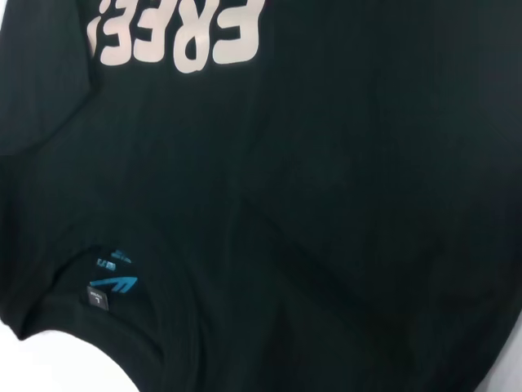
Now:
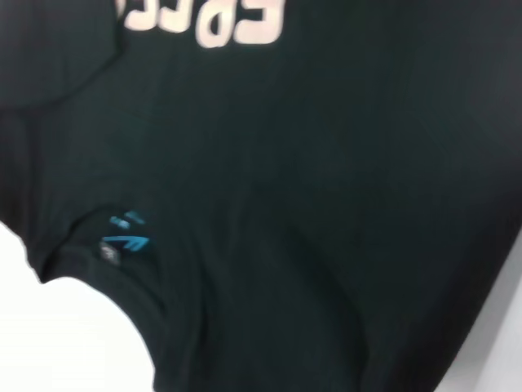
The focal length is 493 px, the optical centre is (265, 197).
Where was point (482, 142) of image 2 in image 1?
[483, 215]
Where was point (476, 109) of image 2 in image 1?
[472, 180]
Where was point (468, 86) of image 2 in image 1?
[460, 156]
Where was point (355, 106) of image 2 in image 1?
[340, 180]
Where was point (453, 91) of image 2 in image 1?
[445, 160]
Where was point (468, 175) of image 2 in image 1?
[473, 251]
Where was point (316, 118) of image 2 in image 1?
[299, 195]
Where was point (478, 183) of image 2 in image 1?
[485, 260]
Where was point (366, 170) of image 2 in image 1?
[360, 249]
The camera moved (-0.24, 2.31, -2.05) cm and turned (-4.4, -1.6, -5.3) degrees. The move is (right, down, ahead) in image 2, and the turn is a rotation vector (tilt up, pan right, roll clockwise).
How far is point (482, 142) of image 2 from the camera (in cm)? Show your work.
Same point in image 1: (483, 215)
Lens distortion: small
Corrected for the turn = (483, 215) rotated by (4.4, 1.6, 5.3) degrees = (498, 198)
Disparity in y = 198 - 142 = 56 px
Pixels from centre = 198 - 197 = 1 px
Depth = (focal length × move down - pixels from centre × move ahead) / disparity = (493 × 2.31 - 1 × (-2.05)) / 56 = (1138.83 - (-2.05)) / 56 = 1140.88 / 56 = 20.4 cm
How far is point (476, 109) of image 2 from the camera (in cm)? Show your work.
Same point in image 1: (472, 180)
Lens distortion: small
Corrected for the turn = (472, 180) rotated by (4.4, 1.6, 5.3) degrees = (492, 162)
Disparity in y = 162 - 109 = 53 px
Pixels from centre = 162 - 197 = -35 px
Depth = (focal length × move down - pixels from centre × move ahead) / disparity = (493 × 2.31 - (-35) × (-2.05)) / 53 = (1138.83 - 71.75) / 53 = 1067.08 / 53 = 20.1 cm
